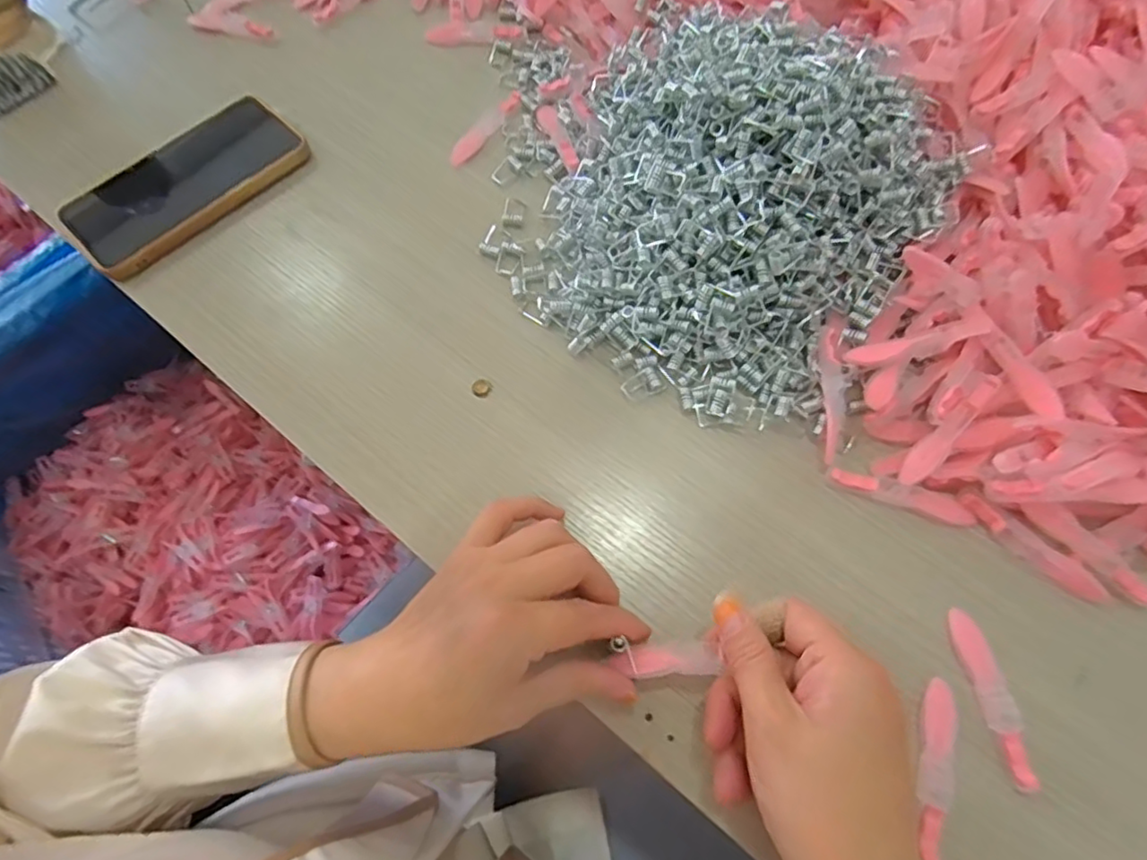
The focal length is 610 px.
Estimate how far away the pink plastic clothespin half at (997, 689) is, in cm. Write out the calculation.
Endpoints: (953, 608), (1037, 791)
Real size ≈ 9.5 cm
Size in the image = √((1037 - 953)² + (791 - 608)²) = 201 px
Depth = focal length × real size / size in the image = 610 × 9.5 / 201 = 28.8 cm
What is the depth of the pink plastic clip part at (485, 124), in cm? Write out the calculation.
Endpoints: (518, 92), (451, 164)
Real size ≈ 7.1 cm
Size in the image = √((518 - 451)² + (164 - 92)²) = 98 px
Depth = focal length × real size / size in the image = 610 × 7.1 / 98 = 44.2 cm
